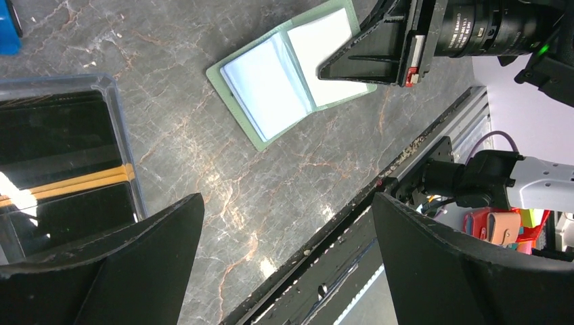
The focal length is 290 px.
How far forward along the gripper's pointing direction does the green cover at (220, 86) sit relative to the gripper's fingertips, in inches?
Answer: 6.7 in
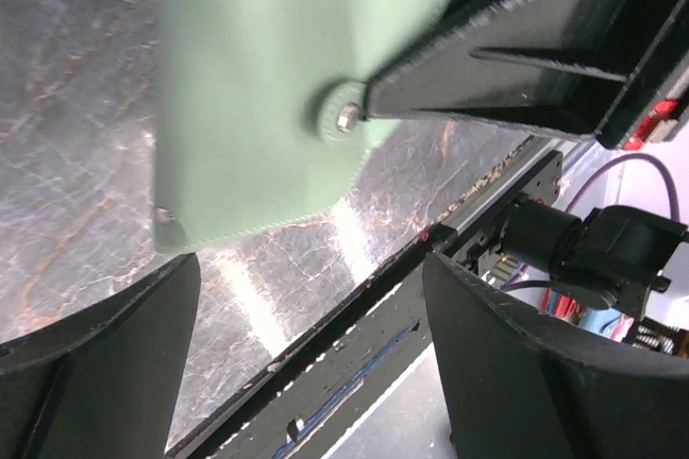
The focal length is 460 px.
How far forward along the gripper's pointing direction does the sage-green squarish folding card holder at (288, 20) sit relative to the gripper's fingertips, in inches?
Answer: 1.3 in
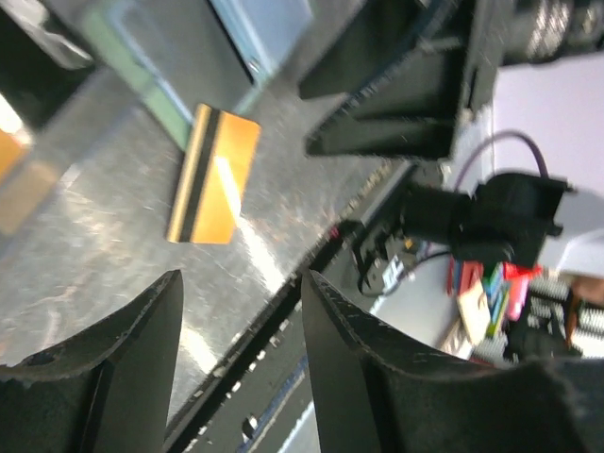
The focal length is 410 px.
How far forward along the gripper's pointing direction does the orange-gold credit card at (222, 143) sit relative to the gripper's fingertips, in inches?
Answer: 4.9 in
